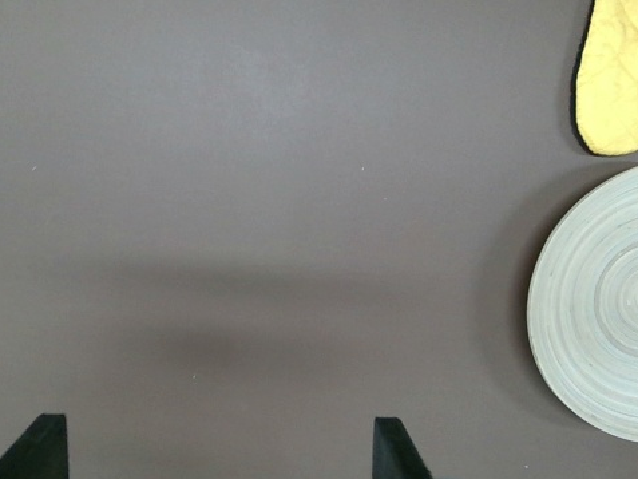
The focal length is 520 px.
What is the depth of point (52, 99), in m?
0.530
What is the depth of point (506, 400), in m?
0.571
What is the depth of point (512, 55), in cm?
52.3
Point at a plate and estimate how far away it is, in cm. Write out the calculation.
Position in the image: (603, 295)
Edges: (603, 183), (603, 428)
Apparent size = 428 - 183 = 245 px
Real size ≈ 26.3 cm
Depth = focal length * real size / apparent size = 520 * 26.3 / 245 = 55.8 cm
